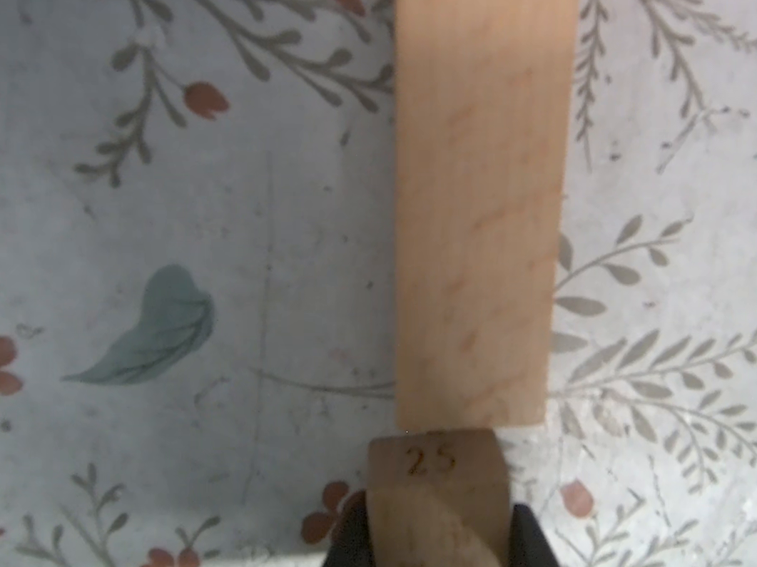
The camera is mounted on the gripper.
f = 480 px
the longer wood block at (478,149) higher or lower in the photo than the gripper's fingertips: higher
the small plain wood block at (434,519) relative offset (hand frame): 0 centimeters left, 2 centimeters up, 1 centimeter back
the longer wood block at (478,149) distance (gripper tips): 7 centimeters
